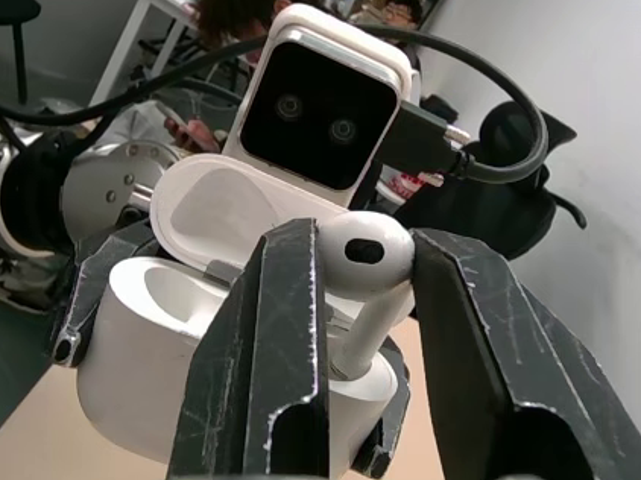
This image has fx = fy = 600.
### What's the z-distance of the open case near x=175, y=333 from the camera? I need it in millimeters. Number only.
105

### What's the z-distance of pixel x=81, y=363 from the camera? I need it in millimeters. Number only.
116

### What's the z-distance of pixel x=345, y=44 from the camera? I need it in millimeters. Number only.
165

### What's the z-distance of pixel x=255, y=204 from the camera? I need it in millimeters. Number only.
158

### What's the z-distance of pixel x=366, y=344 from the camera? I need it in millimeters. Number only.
115

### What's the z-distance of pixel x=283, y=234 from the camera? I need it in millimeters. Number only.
88

